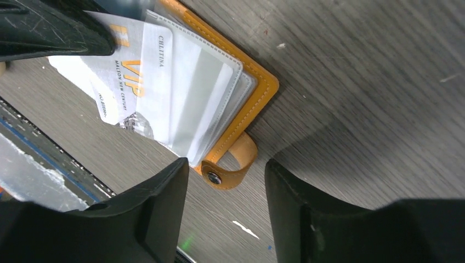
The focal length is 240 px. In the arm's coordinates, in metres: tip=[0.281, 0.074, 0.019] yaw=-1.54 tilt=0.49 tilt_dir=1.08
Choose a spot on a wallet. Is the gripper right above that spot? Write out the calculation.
Wallet: at (234, 142)
Going straight down, the gripper lands at: (224, 163)
Gap right in the picture ~ 0.002 m
Gap up in the picture ~ 0.009 m
Picture right, in the arm's axes = (cos(yaw), sin(yaw)) = (cos(-1.54), sin(-1.54)) = (0.031, -1.000)
Picture up, in the arm's axes = (-sin(yaw), cos(yaw)) = (1.000, 0.031)
Move = gap right * picture right + gap up * picture up = 0.002 * (0.031, -1.000) + 0.009 * (1.000, 0.031) = (0.009, -0.002) m
New position = tip + move = (0.281, 0.074) + (0.009, -0.002) = (0.290, 0.072) m
Length of the move = sqrt(0.009**2 + (-0.002)**2) = 0.009 m
Lined up (within 0.02 m)? 0.009 < 0.02, so yes
